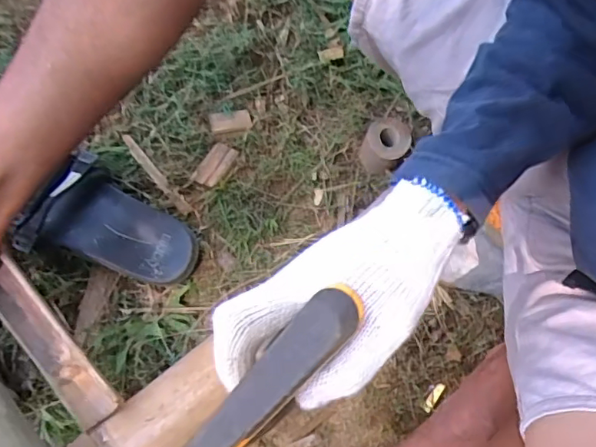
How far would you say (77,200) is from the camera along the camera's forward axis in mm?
653

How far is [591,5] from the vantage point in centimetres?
30.5

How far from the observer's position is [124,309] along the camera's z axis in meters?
0.65

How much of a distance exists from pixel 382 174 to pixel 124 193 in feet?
1.11

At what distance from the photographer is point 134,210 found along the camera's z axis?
0.67 metres

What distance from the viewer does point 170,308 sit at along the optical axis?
64.8 cm

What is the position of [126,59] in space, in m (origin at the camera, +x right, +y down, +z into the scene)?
(-0.141, -0.135, 0.448)

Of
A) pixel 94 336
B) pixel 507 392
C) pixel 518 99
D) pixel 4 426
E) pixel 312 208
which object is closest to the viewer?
pixel 518 99

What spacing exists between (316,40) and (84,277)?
47.0 centimetres

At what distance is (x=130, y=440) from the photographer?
46.8cm

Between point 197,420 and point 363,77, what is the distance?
1.713ft

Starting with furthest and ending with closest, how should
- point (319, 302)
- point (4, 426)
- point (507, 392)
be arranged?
point (507, 392), point (4, 426), point (319, 302)

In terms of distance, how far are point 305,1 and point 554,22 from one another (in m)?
0.56

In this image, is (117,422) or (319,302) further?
(117,422)

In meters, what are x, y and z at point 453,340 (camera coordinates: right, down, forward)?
(0.189, 0.142, 0.641)

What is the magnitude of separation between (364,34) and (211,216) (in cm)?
31.7

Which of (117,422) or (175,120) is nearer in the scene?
(117,422)

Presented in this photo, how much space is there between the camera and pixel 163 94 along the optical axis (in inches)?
29.55

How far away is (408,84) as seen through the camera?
0.50 metres

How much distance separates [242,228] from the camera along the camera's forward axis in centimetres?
69.5

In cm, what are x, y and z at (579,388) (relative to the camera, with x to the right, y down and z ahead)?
(16.3, 9.6, 30.2)

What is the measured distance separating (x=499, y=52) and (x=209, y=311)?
1.423ft

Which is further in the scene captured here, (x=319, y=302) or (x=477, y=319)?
(x=477, y=319)
